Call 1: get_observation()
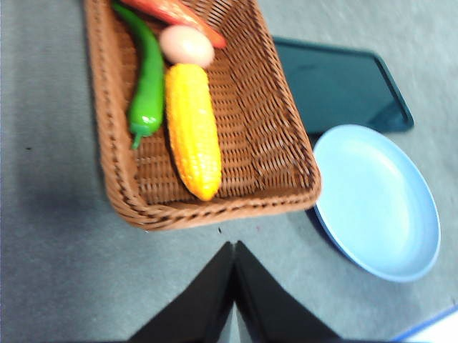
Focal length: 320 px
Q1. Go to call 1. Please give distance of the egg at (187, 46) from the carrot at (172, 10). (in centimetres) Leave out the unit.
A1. 4.3

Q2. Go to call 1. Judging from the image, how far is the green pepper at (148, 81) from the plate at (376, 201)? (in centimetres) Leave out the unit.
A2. 31.8

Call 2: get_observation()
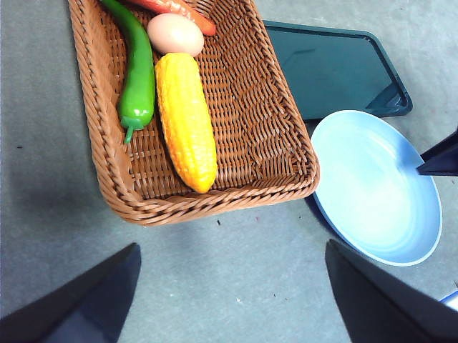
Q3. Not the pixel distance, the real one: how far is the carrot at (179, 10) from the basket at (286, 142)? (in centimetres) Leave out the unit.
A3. 18.2

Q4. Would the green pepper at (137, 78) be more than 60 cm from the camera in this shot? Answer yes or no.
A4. No.

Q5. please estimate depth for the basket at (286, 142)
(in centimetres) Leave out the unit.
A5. 32.9

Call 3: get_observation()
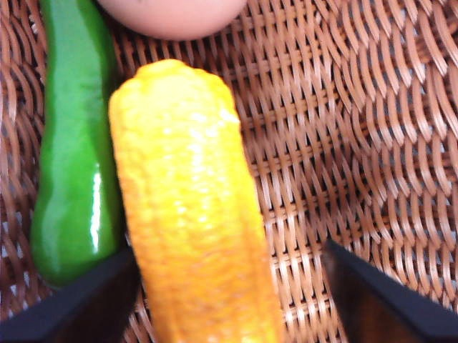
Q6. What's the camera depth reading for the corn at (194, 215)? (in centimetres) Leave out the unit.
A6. 9.7

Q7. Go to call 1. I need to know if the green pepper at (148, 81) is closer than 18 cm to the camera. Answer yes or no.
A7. No.

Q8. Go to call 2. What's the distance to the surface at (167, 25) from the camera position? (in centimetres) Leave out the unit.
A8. 32.9

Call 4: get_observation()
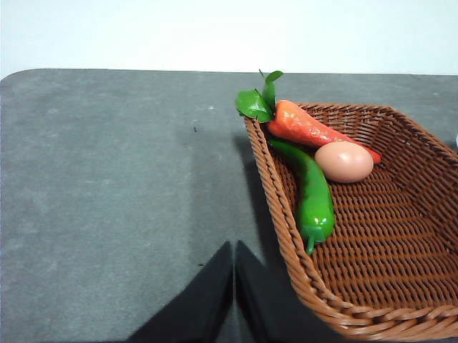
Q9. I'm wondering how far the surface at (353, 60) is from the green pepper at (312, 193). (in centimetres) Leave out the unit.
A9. 57.0

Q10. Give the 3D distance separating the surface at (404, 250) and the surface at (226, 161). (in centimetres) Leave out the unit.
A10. 21.4

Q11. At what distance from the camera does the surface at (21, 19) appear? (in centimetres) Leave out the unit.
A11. 59.9

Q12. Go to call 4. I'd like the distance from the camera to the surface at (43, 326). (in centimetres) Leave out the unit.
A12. 21.5

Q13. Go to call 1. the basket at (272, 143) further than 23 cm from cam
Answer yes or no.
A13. Yes.

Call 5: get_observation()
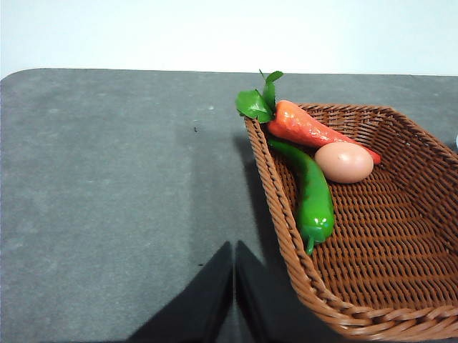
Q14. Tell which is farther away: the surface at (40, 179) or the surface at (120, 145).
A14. surface at (120, 145)

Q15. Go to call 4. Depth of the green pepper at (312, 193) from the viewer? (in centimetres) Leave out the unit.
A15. 28.2

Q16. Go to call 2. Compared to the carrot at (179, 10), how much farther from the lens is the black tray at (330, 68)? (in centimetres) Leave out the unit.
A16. 14.2

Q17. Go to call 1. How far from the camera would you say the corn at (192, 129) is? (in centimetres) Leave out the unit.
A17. 29.0

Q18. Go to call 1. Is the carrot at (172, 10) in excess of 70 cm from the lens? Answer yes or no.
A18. No.

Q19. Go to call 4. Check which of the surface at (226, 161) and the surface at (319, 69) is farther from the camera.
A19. surface at (319, 69)

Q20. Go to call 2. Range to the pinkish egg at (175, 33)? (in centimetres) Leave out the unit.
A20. 33.1

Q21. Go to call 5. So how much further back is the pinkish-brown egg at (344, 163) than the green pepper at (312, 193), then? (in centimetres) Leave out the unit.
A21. 4.6

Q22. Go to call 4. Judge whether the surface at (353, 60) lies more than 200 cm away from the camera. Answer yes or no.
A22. No.

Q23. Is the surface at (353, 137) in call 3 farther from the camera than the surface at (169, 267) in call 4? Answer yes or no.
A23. No.

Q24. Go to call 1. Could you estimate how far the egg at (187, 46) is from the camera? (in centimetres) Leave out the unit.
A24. 34.1

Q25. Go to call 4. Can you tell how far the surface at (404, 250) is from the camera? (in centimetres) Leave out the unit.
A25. 27.7

